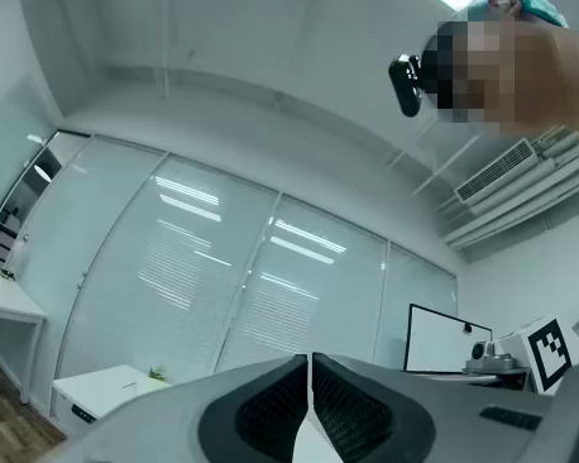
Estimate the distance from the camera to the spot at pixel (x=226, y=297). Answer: 1154 millimeters
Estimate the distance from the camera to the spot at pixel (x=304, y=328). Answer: 1166 millimeters
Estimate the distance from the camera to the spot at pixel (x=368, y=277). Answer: 1468 millimeters
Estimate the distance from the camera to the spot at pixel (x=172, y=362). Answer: 884 millimeters
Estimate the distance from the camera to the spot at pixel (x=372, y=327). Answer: 1274 millimeters
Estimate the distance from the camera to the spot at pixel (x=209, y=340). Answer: 1004 millimeters
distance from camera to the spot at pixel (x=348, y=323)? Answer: 1249 millimeters
